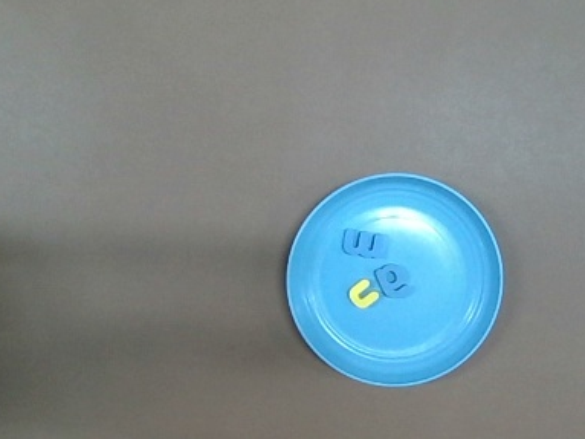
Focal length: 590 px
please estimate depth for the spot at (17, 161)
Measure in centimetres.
The depth is 59.7 cm.
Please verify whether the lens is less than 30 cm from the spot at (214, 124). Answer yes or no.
No.
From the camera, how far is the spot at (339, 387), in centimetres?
Maybe 56.8 cm.
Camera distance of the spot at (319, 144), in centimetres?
The camera is 55.6 cm from the spot at (319, 144).
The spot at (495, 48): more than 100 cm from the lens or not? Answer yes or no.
No.
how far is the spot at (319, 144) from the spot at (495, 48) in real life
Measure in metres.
I get 0.180 m.
